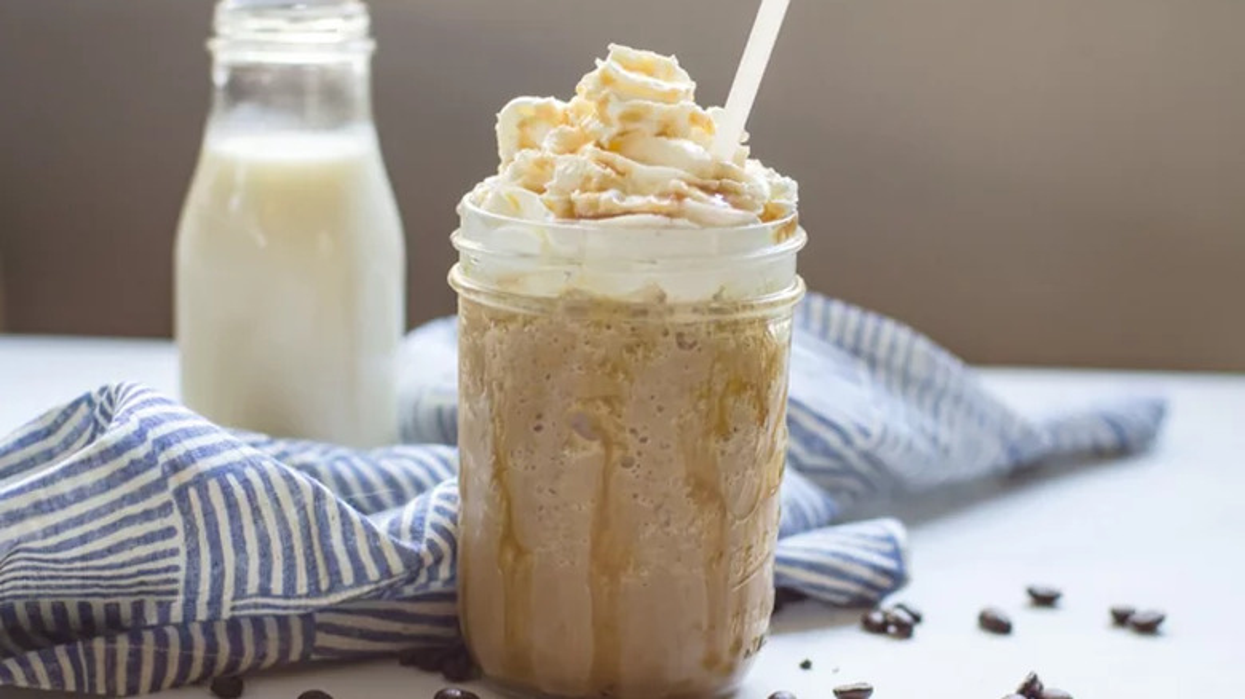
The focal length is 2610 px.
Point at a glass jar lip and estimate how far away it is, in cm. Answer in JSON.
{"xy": [624, 229], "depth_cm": 59.3}
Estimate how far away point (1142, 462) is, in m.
0.86
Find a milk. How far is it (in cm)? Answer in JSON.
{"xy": [291, 286], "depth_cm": 75.9}
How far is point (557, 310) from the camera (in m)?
0.60
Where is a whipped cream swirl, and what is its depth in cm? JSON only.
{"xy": [628, 154], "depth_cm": 60.9}
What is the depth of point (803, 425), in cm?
78.7
